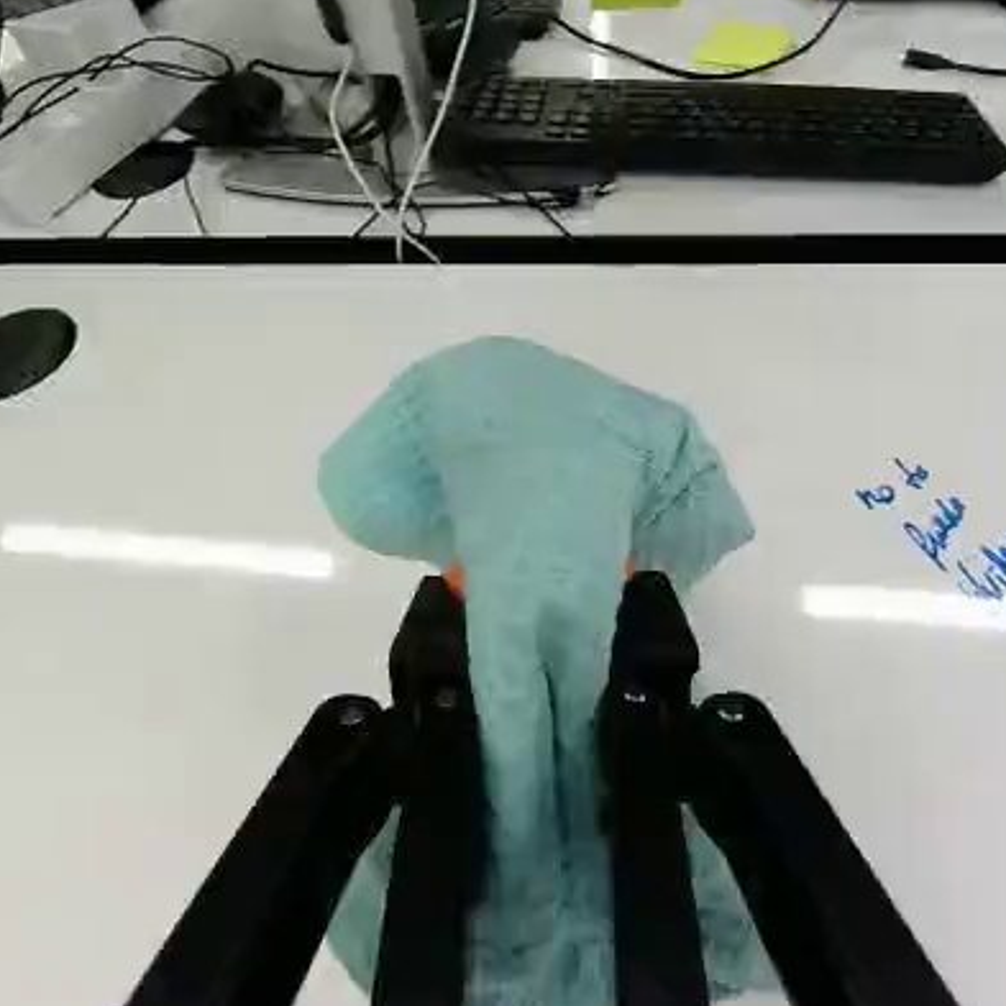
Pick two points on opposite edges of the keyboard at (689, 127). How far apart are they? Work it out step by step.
Actual size: about 40.7 cm
Opposite edges: (460, 119), (1000, 140)
Apparent size = sqrt((1000 - 460)^2 + (140 - 119)^2) = 540 px
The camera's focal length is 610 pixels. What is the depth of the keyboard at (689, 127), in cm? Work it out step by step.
Distance = focal length * actual size / apparent size = 610 * 40.7 / 540 = 46.0 cm
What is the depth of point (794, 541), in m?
0.31
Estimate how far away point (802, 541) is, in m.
0.31
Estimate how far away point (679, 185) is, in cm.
48.0
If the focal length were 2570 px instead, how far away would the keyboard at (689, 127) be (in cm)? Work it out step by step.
Distance = focal length * actual size / apparent size = 2570 * 40.7 / 540 = 193.7 cm
